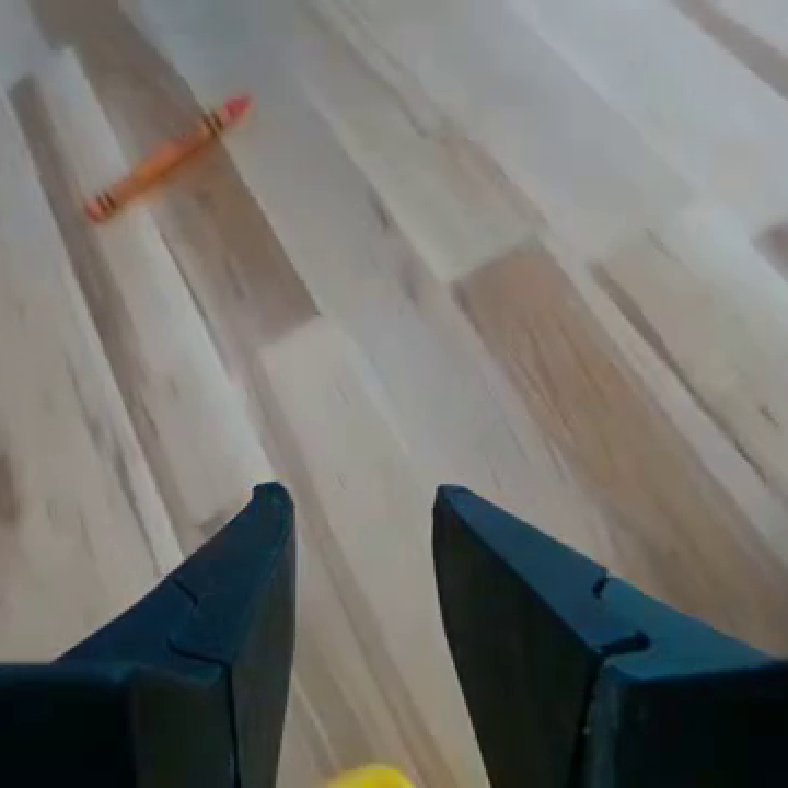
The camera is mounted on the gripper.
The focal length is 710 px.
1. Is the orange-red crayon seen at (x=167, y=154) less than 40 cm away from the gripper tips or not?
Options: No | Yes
Yes
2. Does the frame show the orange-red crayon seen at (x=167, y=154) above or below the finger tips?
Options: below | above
above
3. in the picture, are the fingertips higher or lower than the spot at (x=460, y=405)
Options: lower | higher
lower
